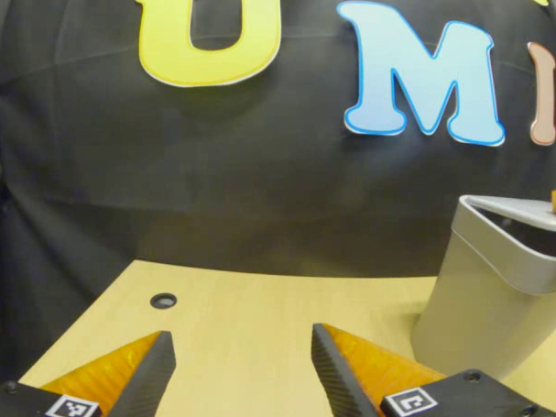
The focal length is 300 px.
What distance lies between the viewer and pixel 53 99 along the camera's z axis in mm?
516

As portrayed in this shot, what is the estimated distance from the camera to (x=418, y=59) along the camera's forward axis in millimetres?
491

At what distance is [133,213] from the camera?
24.05 inches

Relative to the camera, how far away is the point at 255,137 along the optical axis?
21.90 inches

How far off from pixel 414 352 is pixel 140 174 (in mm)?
678

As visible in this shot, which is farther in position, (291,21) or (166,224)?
(166,224)

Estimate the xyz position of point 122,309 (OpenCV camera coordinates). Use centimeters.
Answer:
(-29.1, 22.3, 47.3)

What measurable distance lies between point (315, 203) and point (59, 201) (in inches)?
25.11

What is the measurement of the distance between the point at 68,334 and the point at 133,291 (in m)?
0.184

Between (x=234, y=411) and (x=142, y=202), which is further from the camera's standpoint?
(x=142, y=202)

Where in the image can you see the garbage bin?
(494,298)

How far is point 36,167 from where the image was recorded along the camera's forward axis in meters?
0.572

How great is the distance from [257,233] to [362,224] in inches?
8.87

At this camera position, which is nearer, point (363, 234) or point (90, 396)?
point (90, 396)

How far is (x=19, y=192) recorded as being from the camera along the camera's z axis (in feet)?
1.948

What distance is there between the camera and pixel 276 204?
1.958 ft

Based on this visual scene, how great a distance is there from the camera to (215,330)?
46.5 cm

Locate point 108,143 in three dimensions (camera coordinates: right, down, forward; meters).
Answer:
(-0.372, -0.166, 0.557)
